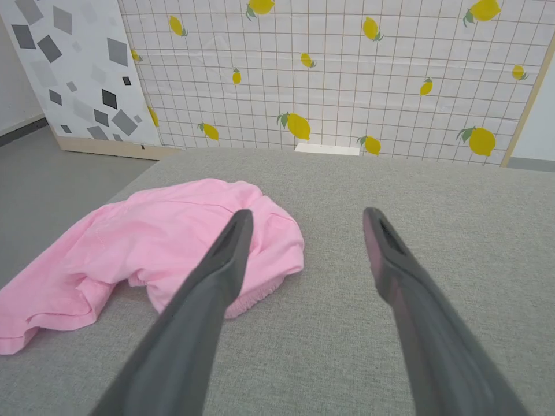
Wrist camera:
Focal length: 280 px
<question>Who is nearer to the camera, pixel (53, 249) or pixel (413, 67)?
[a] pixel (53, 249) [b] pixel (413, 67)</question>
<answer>a</answer>
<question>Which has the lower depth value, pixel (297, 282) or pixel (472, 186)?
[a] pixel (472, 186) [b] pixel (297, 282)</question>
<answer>b</answer>
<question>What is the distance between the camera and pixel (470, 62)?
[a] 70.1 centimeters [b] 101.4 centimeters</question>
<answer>a</answer>
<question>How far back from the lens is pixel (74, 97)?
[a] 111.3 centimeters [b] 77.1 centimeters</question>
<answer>a</answer>
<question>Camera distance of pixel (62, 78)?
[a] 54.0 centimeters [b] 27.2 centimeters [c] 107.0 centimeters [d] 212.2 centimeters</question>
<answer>c</answer>
